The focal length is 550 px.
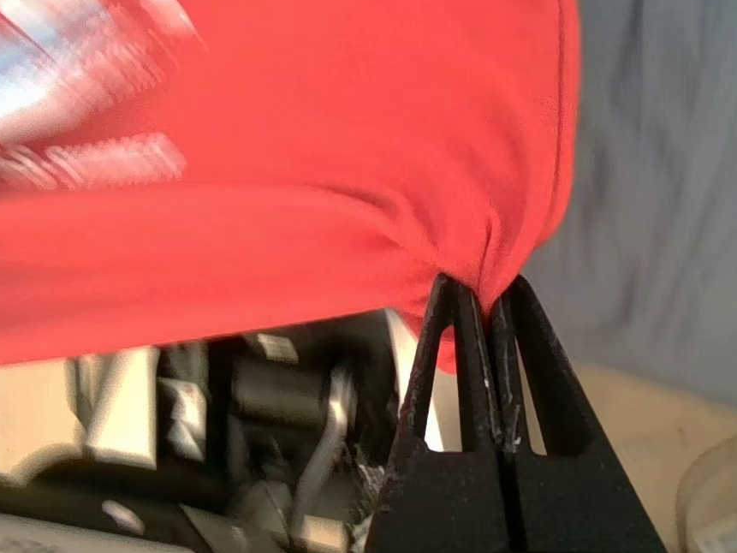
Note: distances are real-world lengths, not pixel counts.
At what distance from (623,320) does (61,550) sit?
1.024ft

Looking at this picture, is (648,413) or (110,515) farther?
(648,413)

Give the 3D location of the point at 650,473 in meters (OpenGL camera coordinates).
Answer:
(0.449, -0.314, -0.826)

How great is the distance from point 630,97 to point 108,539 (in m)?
0.345

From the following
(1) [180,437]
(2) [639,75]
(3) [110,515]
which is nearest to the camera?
(2) [639,75]

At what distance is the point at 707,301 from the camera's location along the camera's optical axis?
24.7cm

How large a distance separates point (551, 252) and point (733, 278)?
0.279 feet

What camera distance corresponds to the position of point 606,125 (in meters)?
0.231

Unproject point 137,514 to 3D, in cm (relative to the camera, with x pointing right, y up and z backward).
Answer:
(-13.4, -13.9, -33.6)

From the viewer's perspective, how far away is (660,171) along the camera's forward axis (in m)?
0.232

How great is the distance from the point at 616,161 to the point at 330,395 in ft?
1.760

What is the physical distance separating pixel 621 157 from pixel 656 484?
2.583 feet

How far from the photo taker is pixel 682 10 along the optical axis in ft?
0.692

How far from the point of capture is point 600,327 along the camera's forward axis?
10.59 inches

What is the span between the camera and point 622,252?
24.9 centimetres

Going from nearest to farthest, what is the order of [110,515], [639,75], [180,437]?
[639,75] → [110,515] → [180,437]

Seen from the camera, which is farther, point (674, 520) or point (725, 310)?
point (674, 520)

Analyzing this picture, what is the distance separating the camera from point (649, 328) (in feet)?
0.854

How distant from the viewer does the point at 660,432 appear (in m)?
0.810

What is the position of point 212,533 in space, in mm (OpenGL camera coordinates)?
(-89, -148, -327)

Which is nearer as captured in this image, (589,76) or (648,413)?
(589,76)

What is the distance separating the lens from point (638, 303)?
25.6cm

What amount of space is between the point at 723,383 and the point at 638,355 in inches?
1.85
